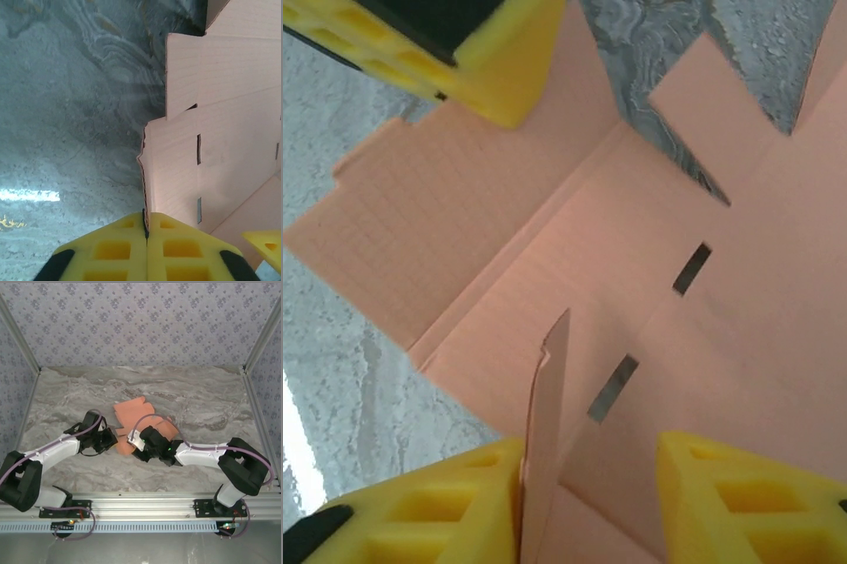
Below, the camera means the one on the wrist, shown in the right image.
[request] Tell me if the paper box near (800,270) is further right than the fingers. True or false?
[reply] true
[request] how far ahead of the gripper tips is the paper box near (800,270) along its axis
Use millimeters.
[reply] 71 millimetres
